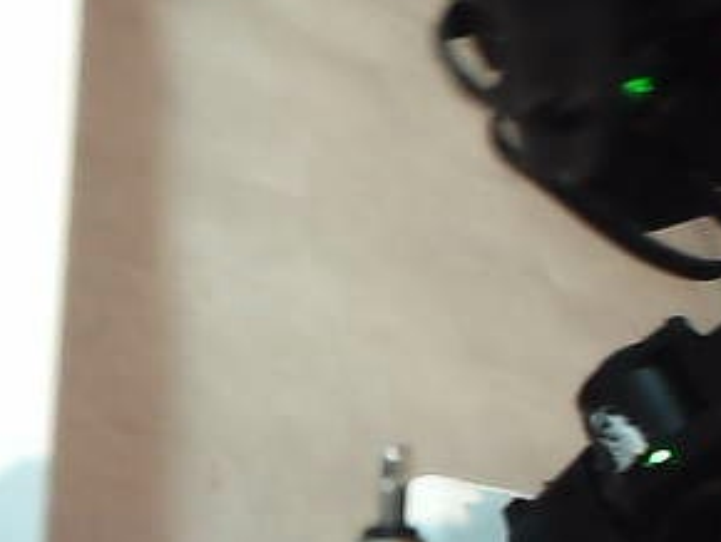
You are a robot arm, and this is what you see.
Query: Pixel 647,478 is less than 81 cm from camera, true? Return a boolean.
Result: True
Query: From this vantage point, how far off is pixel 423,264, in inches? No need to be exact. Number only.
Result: 92
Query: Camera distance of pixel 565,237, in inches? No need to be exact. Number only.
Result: 111
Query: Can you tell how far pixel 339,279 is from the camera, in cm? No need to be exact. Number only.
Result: 214
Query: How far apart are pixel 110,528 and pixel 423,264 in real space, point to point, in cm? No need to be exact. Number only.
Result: 102
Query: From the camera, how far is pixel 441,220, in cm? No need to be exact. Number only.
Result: 251
